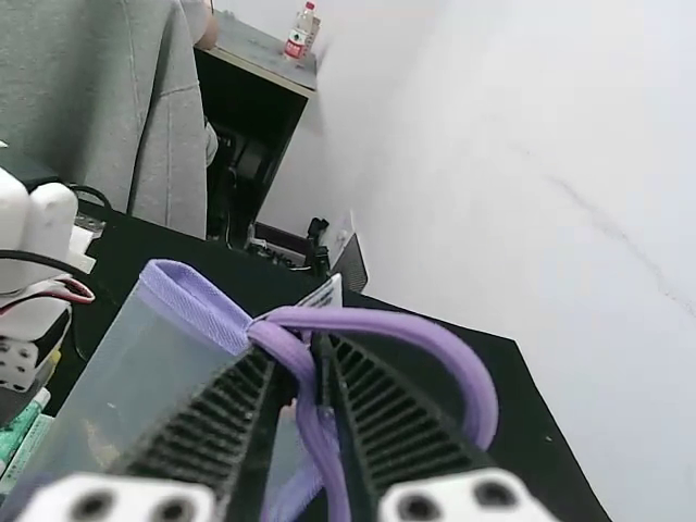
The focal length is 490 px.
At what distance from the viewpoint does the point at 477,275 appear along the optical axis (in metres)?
0.94

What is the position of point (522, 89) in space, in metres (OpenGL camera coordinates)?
(0.369, 0.338, -1.001)

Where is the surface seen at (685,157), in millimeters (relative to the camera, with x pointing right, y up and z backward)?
(426, 122, -607)

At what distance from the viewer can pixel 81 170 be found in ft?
2.39

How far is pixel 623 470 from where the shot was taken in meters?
0.55

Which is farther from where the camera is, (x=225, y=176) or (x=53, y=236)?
(x=225, y=176)

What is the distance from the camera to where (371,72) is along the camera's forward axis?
173.1cm

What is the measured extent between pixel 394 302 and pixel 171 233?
0.72m

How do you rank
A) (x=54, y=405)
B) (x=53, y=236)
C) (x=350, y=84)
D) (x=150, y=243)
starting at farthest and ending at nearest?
(x=350, y=84)
(x=150, y=243)
(x=54, y=405)
(x=53, y=236)

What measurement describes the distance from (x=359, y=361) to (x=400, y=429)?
2.5cm

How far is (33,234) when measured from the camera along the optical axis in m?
0.23

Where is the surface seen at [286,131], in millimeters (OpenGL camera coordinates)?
(-205, 472, -1854)

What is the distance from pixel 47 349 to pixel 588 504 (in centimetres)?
56.1

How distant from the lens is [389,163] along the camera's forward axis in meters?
1.57

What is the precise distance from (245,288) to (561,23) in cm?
80.8

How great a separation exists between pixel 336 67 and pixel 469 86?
66.3 centimetres

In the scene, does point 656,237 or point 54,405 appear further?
point 656,237

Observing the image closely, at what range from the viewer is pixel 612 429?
58.3 centimetres

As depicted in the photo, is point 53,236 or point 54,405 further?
point 54,405

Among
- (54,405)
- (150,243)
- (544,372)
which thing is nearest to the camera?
(54,405)

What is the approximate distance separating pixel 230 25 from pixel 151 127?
1.22 meters

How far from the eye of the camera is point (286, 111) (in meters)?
1.83

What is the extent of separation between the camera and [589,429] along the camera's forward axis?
2.007ft
